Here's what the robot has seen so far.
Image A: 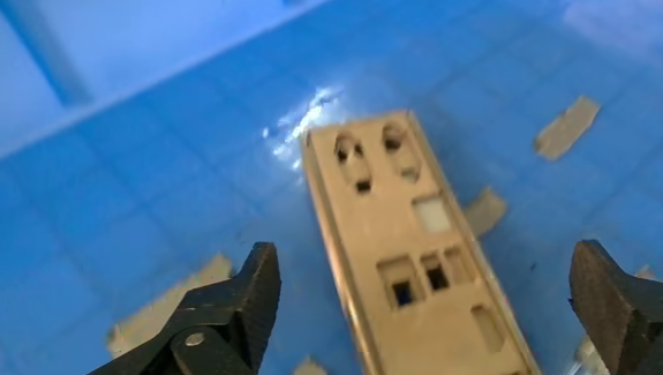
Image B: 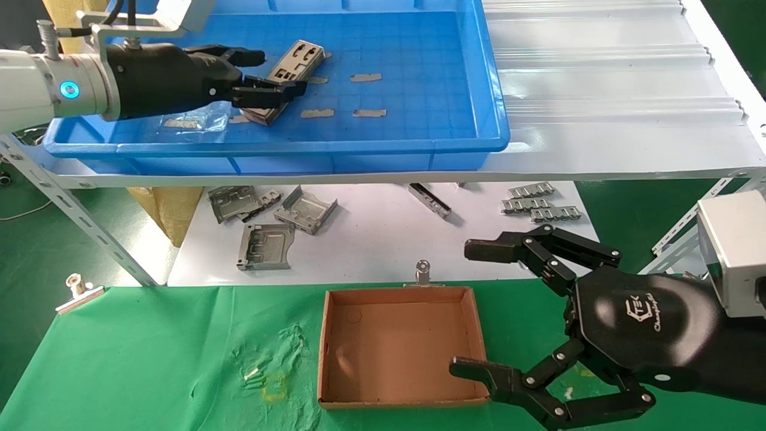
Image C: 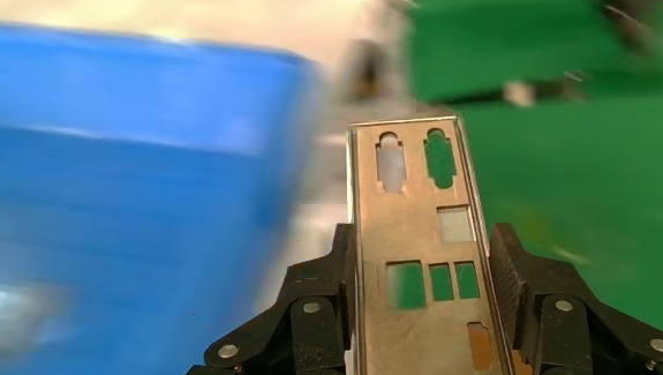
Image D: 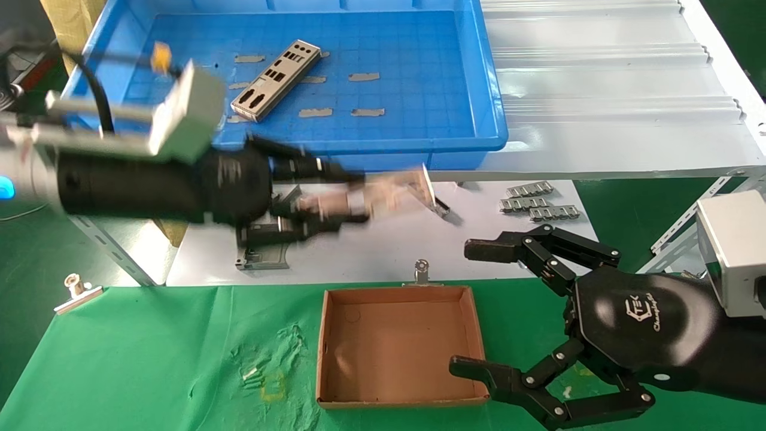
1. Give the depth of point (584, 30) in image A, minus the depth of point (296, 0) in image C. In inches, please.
-9.6 in
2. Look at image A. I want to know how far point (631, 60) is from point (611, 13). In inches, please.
About 1.7 in
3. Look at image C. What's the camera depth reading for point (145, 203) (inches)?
About 12.2 in
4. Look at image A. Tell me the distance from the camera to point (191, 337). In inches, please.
About 4.4 in
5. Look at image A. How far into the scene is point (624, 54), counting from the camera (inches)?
About 10.6 in
